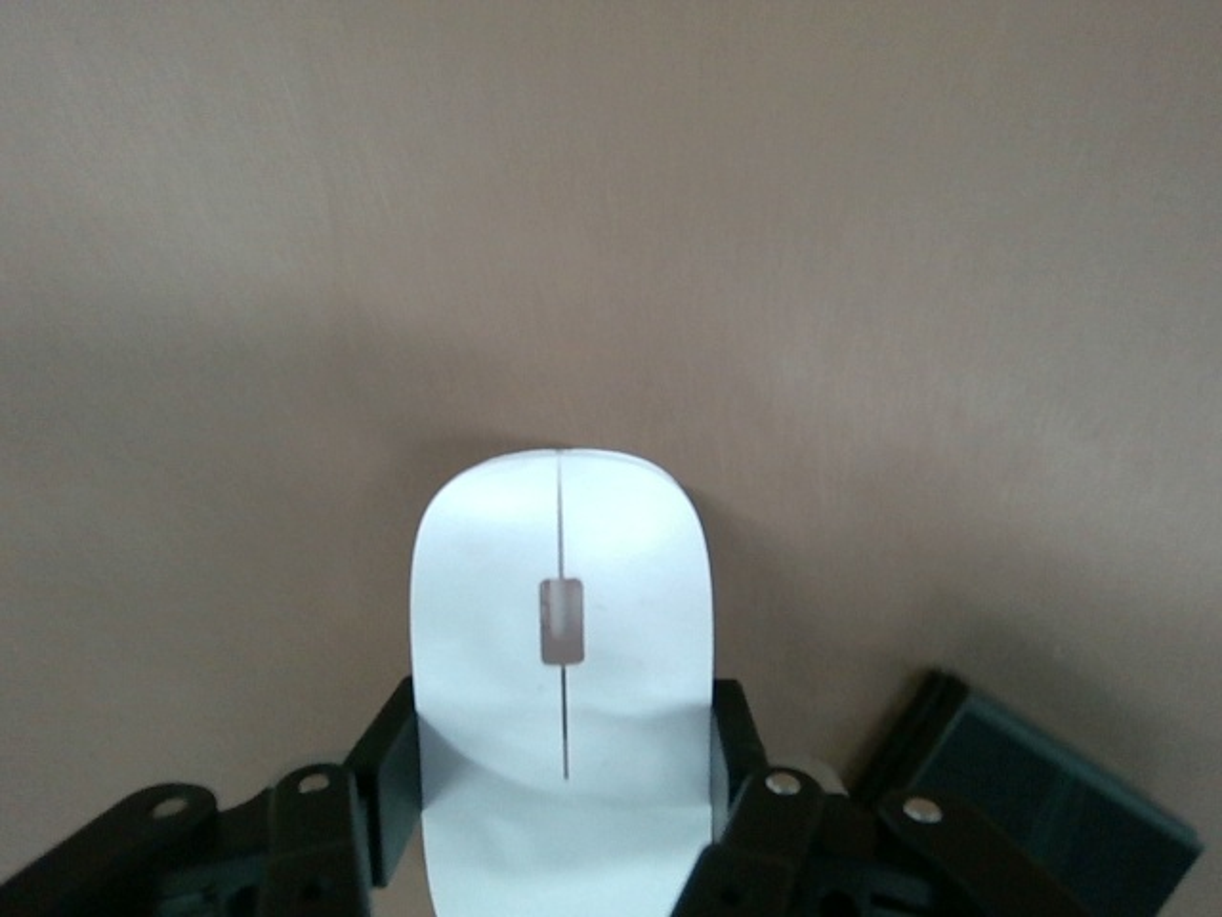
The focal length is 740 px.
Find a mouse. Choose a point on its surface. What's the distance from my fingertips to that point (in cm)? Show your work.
Where the fingertips would meet: at (570, 746), depth: about 16.4 cm
Mouse: at (562, 610), depth: about 13.5 cm
Ahead = object depth - fingertip depth = 13.5 - 16.4 = -2.9 cm
Right of the fingertips: about 0.0 cm
Down from the fingertips: about -3.6 cm
Straight-line distance = sqrt(ahead^2 + right^2 + down^2) = sqrt((-2.9)^2 + 0.0^2 + (-3.6)^2) = 4.6 cm
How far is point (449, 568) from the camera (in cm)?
13.5
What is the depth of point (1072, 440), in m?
0.17
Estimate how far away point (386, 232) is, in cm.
16.3
